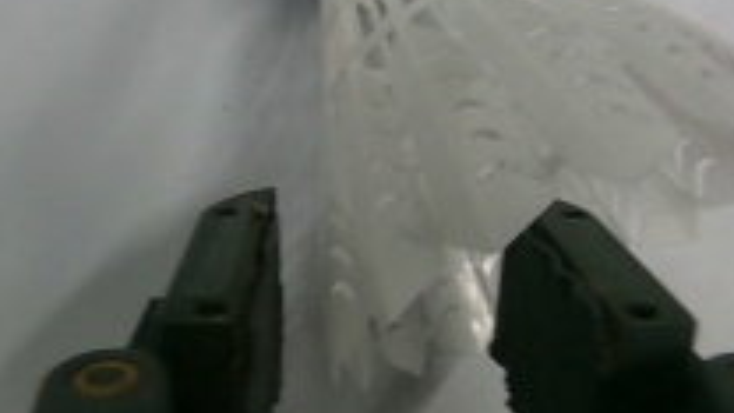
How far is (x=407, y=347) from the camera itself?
0.385 ft

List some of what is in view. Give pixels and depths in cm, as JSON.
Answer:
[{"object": "shuttlecock", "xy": [492, 72], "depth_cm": 6.9}]

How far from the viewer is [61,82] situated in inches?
4.55

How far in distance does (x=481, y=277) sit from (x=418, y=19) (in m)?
0.047

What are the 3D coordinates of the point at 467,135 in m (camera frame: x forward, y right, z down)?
(0.066, 0.008, -0.006)

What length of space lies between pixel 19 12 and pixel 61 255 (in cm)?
3.8

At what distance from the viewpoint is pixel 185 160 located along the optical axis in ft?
0.384

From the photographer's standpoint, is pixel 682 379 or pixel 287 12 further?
pixel 287 12

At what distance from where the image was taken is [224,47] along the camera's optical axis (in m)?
0.120

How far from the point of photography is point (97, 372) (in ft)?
0.228

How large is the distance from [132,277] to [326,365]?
32 mm

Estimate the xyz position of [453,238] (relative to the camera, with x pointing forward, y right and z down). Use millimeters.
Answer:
(64, 7, 3)

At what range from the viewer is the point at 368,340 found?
0.113 metres

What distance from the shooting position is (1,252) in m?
0.111

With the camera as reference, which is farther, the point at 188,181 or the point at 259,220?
the point at 188,181

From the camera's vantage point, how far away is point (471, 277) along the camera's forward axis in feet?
0.373

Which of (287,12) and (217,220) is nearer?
(217,220)

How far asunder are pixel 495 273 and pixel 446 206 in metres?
0.042
